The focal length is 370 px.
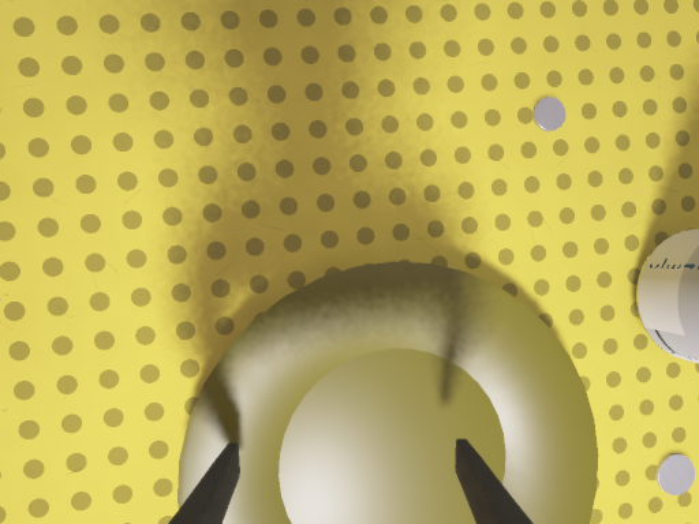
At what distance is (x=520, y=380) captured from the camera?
0.19 meters

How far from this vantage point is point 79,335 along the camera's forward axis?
0.18 metres

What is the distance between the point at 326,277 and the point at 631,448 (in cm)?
20.0

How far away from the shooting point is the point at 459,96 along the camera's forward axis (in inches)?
7.79

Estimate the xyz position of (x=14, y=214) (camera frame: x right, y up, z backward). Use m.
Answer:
(-0.158, 0.022, -0.174)

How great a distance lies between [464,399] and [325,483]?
8.3cm

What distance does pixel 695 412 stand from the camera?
0.706 ft

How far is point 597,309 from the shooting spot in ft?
0.68

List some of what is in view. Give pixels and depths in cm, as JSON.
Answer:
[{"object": "plate", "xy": [395, 404], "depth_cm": 19.1}, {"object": "coin", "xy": [675, 474], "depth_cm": 21.2}]

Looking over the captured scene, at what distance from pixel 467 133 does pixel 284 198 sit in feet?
0.34

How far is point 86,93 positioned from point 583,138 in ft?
0.85

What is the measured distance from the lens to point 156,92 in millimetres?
181

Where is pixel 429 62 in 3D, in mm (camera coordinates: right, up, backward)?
(42, 106, -196)

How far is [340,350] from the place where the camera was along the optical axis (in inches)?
7.28

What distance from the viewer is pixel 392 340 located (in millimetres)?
189
